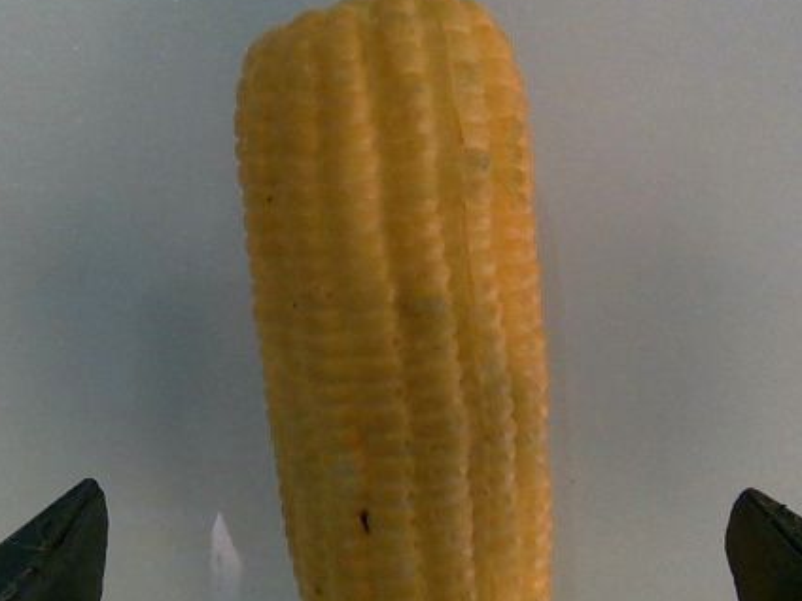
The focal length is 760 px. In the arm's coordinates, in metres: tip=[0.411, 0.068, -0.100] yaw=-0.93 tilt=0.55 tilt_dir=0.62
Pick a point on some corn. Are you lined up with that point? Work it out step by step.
Corn: pixel (384, 135)
Spot straight below the gripper: (405, 496)
Error right in the picture ≈ -0.004 m
Error up in the picture ≈ 0.053 m
Picture right, in the arm's axes = (cos(yaw), sin(yaw)) = (cos(-0.93), sin(-0.93)) = (0.598, -0.802)
Picture up, in the arm's axes = (-sin(yaw), cos(yaw)) = (0.802, 0.598)
Move = error right × picture right + error up × picture up = -0.004 × (0.598, -0.802) + 0.053 × (0.802, 0.598) = (0.040, 0.035) m
Goal = tip + move = (0.411, 0.068) + (0.040, 0.035) = (0.451, 0.103) m
Length of the move = √(0.040² + 0.035²) = 0.053 m
Lined up (within 0.02 m)? 0.053 ≥ 0.02, so no
